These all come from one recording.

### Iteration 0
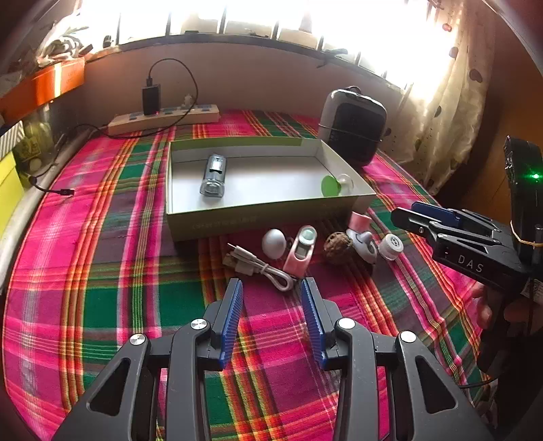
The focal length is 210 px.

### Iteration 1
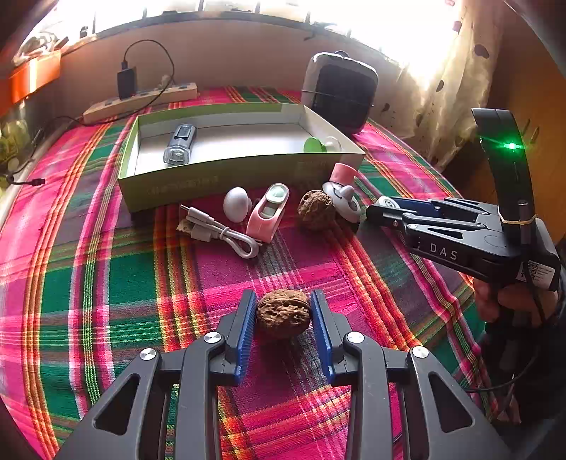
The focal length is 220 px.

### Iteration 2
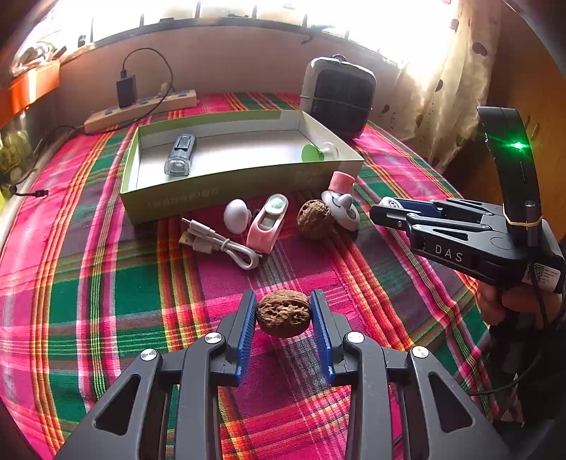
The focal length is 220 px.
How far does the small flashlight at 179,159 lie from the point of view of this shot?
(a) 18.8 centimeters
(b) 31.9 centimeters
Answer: a
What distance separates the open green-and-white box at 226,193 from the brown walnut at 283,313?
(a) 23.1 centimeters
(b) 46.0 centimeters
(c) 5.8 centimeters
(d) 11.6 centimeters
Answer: d
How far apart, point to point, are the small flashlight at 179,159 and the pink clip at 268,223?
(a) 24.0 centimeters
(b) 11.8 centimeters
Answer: b
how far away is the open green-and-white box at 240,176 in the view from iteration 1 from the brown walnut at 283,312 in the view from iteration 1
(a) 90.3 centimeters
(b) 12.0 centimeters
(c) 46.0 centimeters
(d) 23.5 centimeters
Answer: b
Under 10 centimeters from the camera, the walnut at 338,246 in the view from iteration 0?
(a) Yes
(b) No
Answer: b
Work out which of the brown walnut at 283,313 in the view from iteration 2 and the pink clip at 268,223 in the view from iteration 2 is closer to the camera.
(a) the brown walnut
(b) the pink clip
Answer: a
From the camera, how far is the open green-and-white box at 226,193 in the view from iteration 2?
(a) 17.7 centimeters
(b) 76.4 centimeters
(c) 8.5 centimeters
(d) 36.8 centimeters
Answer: a
